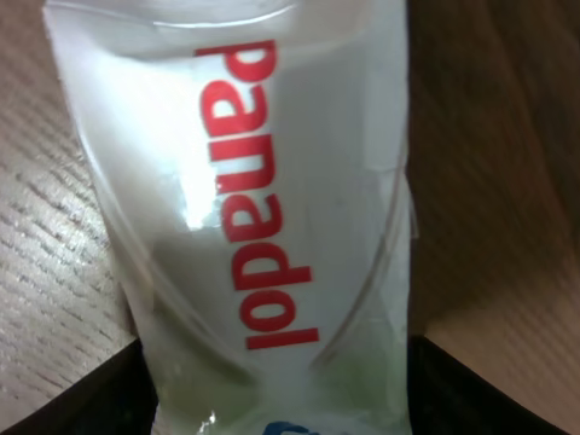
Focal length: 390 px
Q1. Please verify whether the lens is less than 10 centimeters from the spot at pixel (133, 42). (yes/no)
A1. yes

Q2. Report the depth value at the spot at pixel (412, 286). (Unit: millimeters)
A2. 103 millimeters

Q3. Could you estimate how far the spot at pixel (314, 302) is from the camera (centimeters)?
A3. 7.1 centimeters

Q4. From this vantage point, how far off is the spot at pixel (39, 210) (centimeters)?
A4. 8.1 centimeters

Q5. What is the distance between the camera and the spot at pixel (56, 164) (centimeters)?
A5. 7.9 centimeters

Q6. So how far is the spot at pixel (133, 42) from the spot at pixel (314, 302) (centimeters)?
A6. 5.3 centimeters

